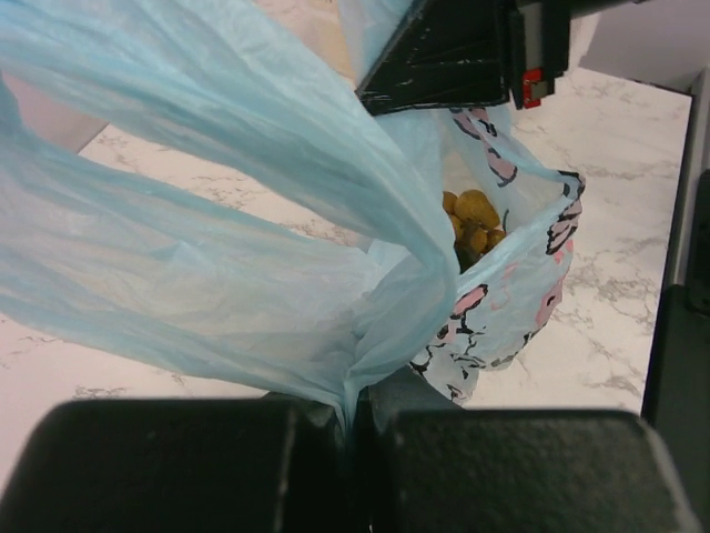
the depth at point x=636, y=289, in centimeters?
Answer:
45.0 cm
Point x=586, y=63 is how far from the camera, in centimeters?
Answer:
67.9 cm
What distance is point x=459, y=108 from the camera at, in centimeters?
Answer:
23.9 cm
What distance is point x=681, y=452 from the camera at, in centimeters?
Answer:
36.8 cm
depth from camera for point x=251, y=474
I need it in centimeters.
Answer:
3.1 cm
